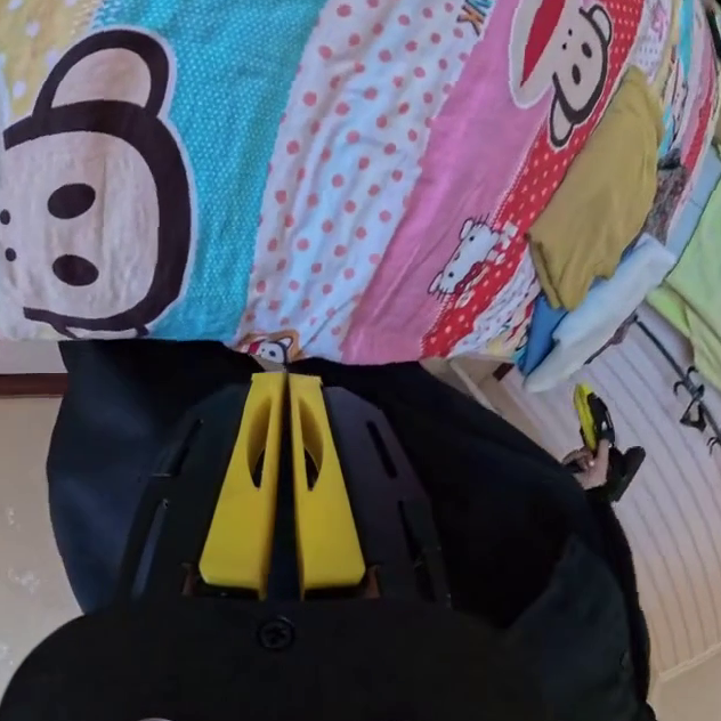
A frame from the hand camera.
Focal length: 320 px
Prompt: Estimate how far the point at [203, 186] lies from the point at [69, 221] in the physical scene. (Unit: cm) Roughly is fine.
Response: About 8cm

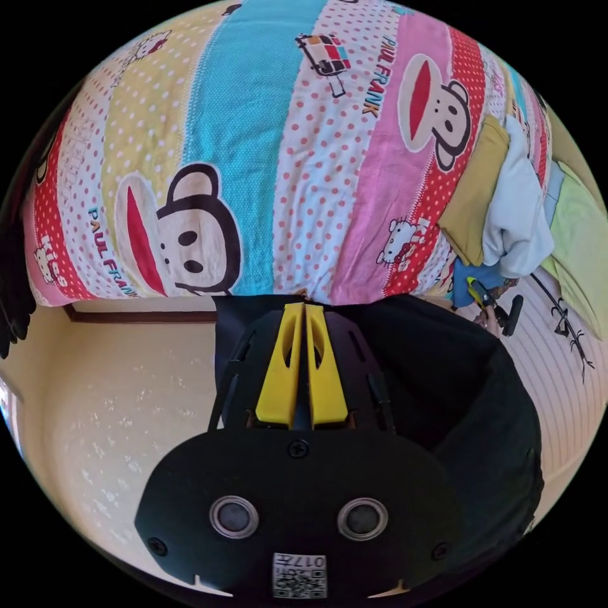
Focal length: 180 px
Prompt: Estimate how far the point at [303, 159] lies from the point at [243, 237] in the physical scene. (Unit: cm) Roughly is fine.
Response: About 13cm

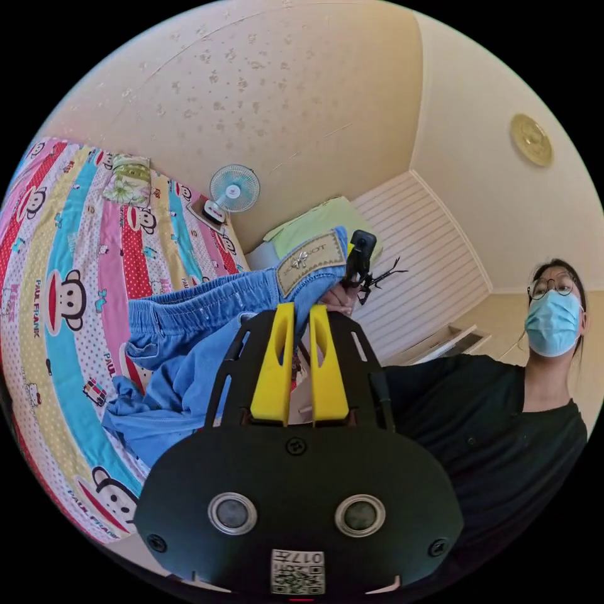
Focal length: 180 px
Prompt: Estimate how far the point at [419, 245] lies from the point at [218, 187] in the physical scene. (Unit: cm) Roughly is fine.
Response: About 239cm

